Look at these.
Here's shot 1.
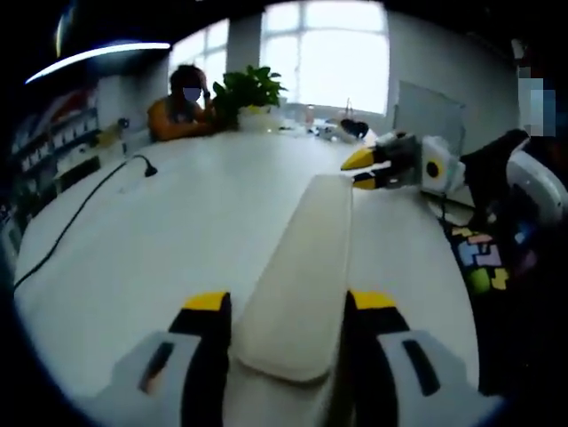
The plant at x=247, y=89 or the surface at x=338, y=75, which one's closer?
plant at x=247, y=89
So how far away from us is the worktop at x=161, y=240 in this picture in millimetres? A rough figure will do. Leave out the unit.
176
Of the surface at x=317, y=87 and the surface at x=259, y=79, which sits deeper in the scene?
surface at x=317, y=87
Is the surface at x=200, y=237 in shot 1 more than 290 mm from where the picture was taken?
nope
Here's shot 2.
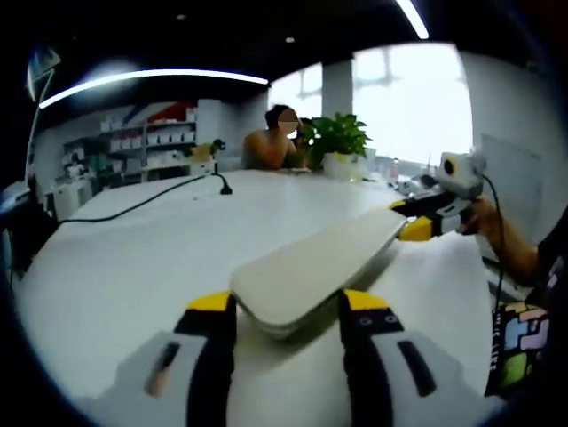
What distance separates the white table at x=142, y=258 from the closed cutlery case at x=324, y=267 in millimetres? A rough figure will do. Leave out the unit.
214
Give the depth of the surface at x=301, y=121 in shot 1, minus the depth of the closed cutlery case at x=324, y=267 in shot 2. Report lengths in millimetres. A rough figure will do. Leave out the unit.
1257
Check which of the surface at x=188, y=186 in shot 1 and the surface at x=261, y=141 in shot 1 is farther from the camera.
surface at x=261, y=141 in shot 1
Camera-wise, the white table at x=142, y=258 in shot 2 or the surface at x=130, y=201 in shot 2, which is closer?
white table at x=142, y=258 in shot 2
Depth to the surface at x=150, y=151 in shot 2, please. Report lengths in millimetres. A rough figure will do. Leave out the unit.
3411
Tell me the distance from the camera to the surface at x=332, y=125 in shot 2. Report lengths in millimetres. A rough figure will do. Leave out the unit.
890
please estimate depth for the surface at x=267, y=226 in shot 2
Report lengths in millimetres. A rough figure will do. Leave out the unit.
298
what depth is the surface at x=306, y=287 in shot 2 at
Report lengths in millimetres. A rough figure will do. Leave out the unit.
99
